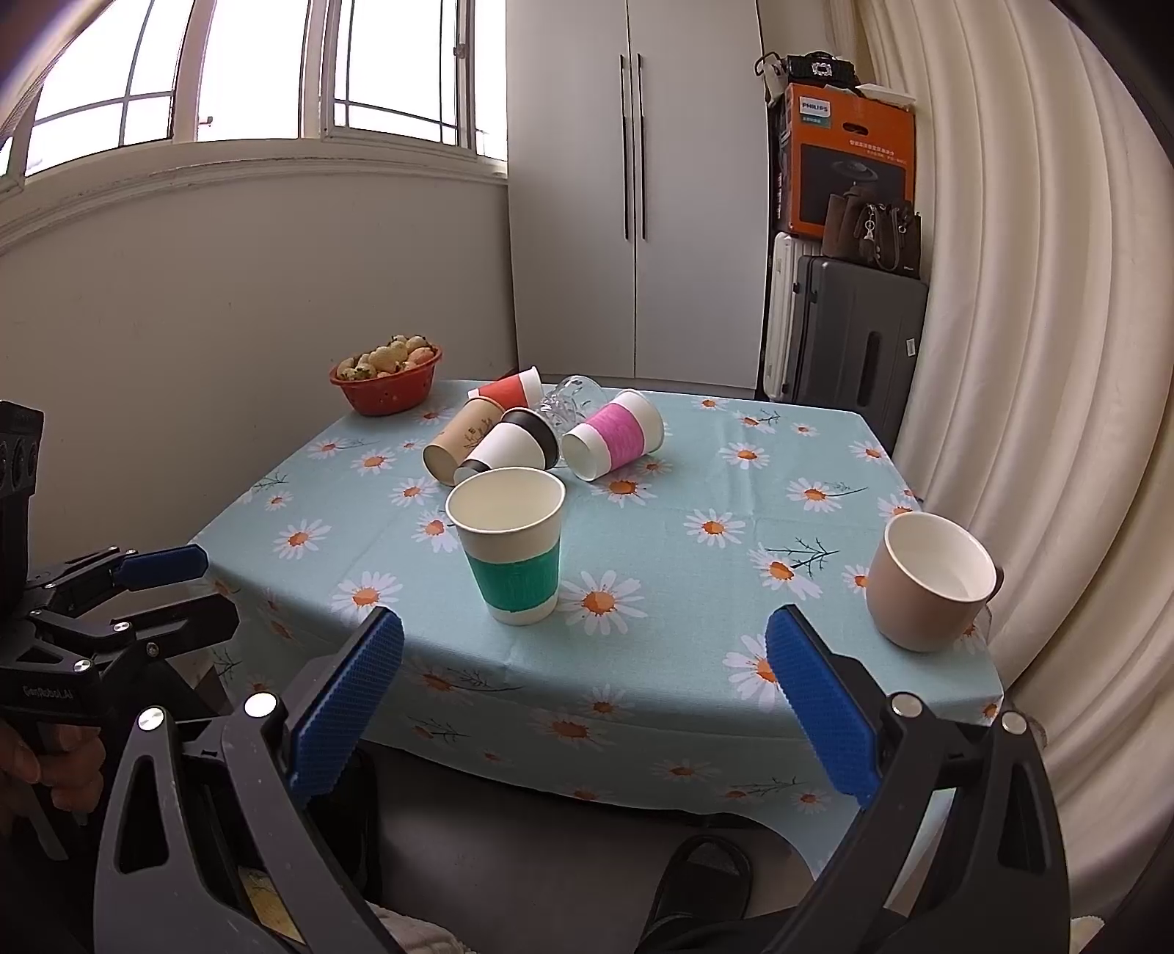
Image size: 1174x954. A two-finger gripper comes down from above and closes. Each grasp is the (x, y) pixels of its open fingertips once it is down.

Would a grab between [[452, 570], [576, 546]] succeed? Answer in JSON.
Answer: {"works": true}

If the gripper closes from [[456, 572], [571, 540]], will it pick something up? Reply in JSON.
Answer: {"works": true}

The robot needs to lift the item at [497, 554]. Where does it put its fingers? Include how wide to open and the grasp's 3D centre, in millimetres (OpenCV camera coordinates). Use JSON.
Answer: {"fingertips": [[454, 576], [580, 551]], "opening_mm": 79, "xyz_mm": [-39, 46, 270]}

